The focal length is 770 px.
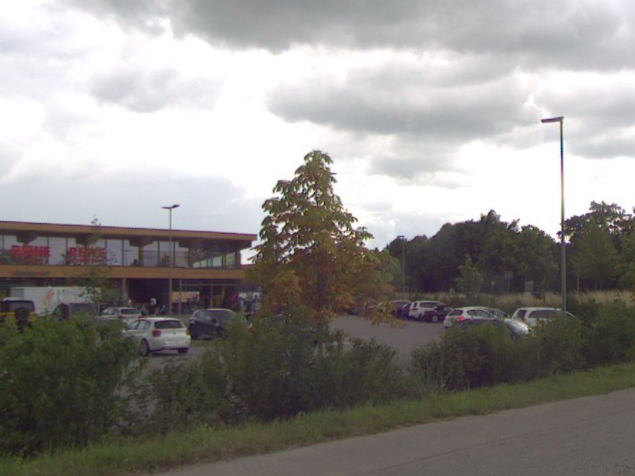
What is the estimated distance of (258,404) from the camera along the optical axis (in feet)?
47.2

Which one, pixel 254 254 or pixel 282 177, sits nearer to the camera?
pixel 282 177

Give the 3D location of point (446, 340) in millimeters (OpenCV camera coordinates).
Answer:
(2812, 2152, 16412)

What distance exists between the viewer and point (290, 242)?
15.3 m

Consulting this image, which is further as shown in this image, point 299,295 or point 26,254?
point 26,254

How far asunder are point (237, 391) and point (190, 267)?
63000 millimetres

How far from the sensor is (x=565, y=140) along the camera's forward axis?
26.7 meters

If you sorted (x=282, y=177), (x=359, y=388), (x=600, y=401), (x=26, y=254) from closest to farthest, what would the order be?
(x=600, y=401), (x=359, y=388), (x=282, y=177), (x=26, y=254)

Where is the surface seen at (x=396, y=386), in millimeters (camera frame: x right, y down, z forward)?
(1483, 2634, 13947)

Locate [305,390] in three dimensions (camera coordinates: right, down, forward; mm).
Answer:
(-164, 2283, 11887)

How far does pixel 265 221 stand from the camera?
16.0 m

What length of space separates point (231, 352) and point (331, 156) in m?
4.86

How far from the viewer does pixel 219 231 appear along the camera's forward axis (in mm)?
80787

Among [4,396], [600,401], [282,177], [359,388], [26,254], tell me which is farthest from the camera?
[26,254]

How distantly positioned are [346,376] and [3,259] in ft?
210

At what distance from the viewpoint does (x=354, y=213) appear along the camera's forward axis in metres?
15.4

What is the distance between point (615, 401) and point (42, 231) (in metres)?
69.5

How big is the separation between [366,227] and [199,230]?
64.7m

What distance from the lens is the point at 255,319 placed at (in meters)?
12.9

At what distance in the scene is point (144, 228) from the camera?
76028 mm

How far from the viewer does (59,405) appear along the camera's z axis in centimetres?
1112

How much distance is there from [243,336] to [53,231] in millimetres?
65323

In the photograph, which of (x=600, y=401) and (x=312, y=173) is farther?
(x=312, y=173)
